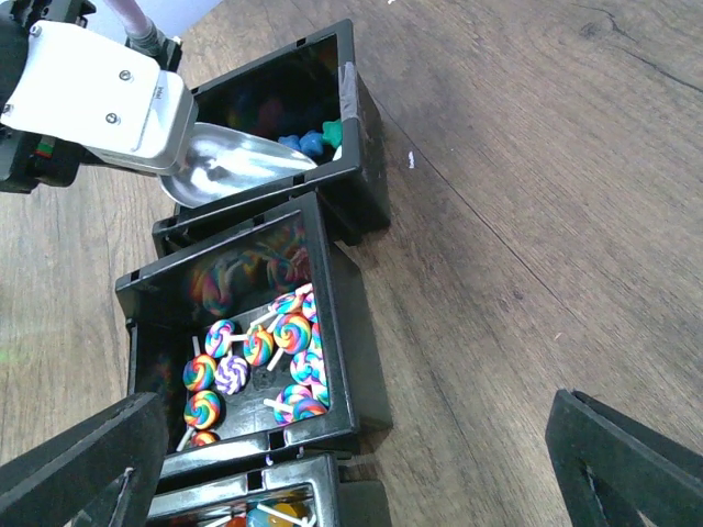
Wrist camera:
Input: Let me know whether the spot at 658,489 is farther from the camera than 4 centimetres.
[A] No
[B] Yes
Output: [B]
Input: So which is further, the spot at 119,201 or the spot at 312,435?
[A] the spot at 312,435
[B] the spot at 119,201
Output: [B]
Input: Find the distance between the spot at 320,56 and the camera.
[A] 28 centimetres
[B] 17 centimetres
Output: [A]
